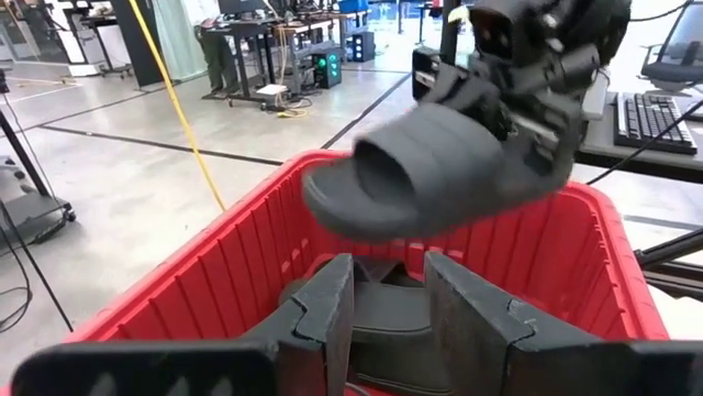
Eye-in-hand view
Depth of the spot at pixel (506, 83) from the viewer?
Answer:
~28.8 centimeters
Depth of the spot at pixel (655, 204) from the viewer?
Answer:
~224.3 centimeters
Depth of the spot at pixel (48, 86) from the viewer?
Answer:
~511.5 centimeters
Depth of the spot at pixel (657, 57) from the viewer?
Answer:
~343.8 centimeters
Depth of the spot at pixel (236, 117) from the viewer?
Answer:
~388.8 centimeters
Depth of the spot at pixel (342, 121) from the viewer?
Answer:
~366.4 centimeters
